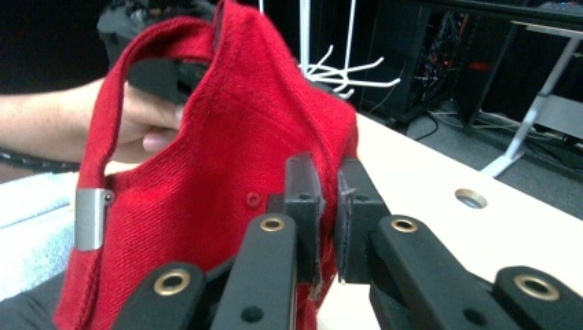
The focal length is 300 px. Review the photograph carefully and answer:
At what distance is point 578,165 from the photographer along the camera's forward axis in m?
1.596

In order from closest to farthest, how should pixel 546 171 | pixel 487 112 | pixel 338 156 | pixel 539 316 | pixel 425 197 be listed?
1. pixel 539 316
2. pixel 338 156
3. pixel 425 197
4. pixel 546 171
5. pixel 487 112

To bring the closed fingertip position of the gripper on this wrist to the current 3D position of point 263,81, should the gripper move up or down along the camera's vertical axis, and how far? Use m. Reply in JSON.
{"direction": "up", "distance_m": 0.035}

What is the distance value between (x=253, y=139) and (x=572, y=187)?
6.344 ft

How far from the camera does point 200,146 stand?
10.0 centimetres

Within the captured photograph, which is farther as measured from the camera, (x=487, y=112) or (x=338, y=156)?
(x=487, y=112)

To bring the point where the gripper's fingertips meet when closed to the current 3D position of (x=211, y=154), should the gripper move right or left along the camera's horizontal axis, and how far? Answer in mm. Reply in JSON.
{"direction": "left", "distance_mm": 37}

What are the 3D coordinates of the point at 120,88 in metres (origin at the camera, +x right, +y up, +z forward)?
(-0.054, 0.024, 0.094)

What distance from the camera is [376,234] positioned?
75 millimetres

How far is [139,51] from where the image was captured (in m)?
0.101

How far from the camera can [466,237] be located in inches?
16.84

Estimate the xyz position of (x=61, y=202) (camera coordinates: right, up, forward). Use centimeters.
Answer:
(-106.4, -17.7, 137.3)

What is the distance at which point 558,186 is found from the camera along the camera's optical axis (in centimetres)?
146.3

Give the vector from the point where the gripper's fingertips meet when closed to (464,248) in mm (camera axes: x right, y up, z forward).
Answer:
(231, -109, 299)

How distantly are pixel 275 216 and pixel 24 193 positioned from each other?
1.835 m

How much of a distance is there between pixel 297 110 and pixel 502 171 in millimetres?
1783

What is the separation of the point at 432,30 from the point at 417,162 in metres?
1.456

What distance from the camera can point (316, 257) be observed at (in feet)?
0.269

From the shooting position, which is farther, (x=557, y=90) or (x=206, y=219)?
(x=557, y=90)

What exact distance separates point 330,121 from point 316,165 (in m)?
0.019

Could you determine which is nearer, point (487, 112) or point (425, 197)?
point (425, 197)

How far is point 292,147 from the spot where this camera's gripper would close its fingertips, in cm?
1.6

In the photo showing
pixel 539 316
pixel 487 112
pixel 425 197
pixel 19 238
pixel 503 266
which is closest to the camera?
pixel 539 316

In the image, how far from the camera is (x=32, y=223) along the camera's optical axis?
4.263 ft

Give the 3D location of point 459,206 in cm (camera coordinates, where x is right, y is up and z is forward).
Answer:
(27.1, -6.8, 47.7)

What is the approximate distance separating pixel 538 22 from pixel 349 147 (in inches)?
45.29

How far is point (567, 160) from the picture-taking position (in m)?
1.632
